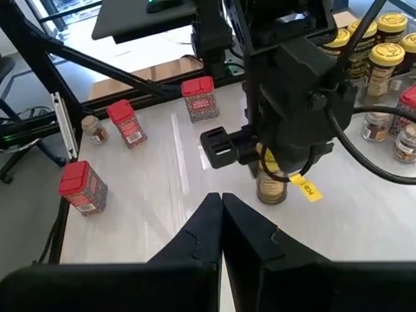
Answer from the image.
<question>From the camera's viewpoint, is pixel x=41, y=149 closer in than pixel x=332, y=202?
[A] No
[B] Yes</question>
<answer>A</answer>
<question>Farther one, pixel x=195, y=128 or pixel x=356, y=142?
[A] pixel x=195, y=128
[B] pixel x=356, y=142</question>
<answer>A</answer>
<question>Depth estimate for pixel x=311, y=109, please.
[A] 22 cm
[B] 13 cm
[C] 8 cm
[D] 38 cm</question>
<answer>A</answer>
